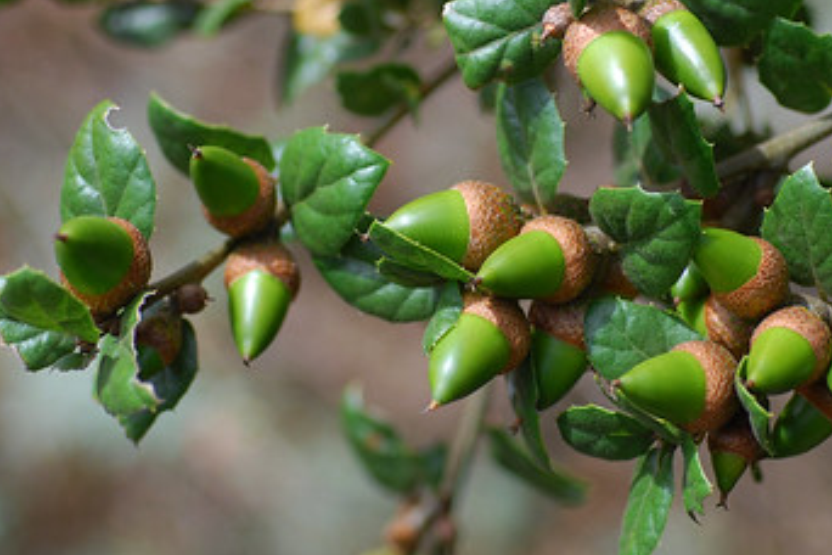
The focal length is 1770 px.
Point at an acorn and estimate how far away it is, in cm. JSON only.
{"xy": [461, 220], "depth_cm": 26.2}
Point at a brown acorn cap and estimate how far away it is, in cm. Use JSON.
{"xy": [130, 276], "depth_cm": 26.4}
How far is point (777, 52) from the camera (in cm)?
28.3
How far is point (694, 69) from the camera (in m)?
0.253
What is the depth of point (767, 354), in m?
0.245
